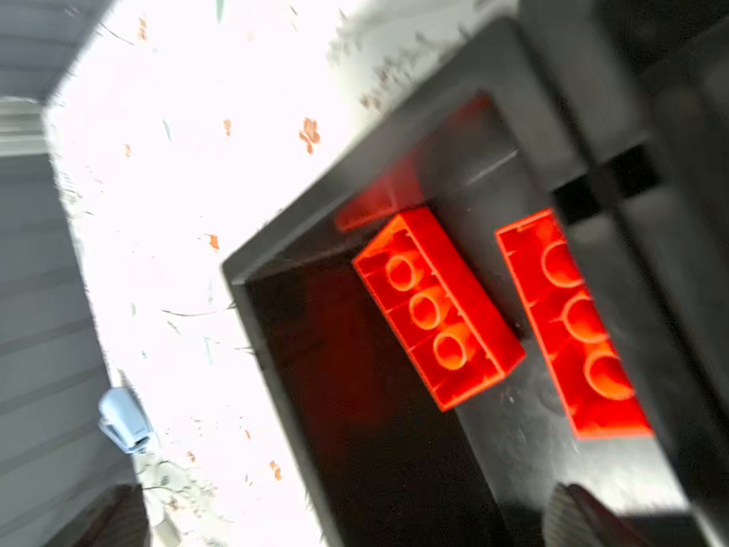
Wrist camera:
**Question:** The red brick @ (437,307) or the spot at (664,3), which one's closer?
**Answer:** the spot at (664,3)

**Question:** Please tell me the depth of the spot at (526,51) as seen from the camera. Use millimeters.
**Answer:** Estimated at 83 mm.

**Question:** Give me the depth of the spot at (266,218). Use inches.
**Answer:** Roughly 10.7 in.

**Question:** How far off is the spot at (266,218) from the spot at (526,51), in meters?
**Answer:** About 0.208 m.

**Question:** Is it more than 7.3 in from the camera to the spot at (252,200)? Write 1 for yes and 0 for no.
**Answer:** 1

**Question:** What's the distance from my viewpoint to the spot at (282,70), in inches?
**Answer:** Its depth is about 9.2 in.

